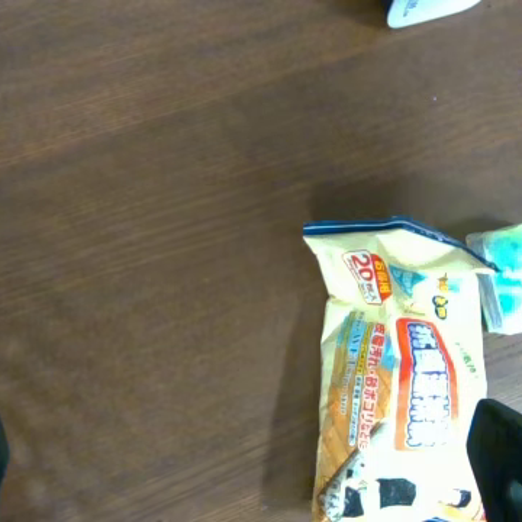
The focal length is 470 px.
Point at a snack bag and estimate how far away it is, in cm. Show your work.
Pixel: (405, 386)
Endpoints: (322, 370), (483, 368)
Span in pixels = √((483 - 322)² + (370 - 368)²) = 161 px
Real span ≈ 10.7 cm
Distance from the camera = focal length · real span / span in pixels = 470 · 10.7 / 161 = 31.2 cm
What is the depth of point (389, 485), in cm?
29.4
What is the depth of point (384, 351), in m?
0.304
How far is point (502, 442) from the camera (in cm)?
8.1
